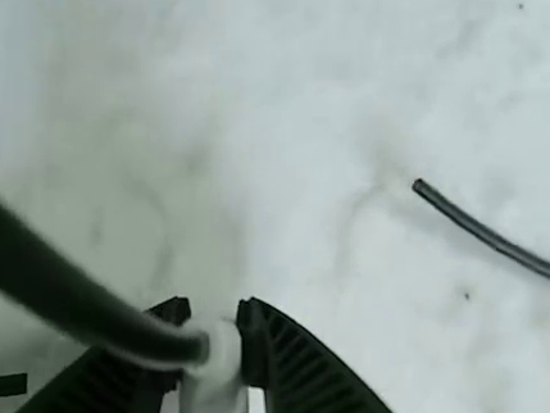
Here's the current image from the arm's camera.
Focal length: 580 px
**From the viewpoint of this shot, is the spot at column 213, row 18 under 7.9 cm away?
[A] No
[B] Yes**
A

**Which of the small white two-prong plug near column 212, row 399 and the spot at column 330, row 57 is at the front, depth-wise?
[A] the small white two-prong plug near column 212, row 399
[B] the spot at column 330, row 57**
A

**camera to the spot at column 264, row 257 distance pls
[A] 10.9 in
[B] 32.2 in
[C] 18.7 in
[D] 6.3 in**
D

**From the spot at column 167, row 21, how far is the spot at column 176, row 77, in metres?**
0.015 m

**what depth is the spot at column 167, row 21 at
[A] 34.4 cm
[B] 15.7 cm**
B

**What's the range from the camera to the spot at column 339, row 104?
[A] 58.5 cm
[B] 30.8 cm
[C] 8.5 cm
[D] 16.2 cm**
D

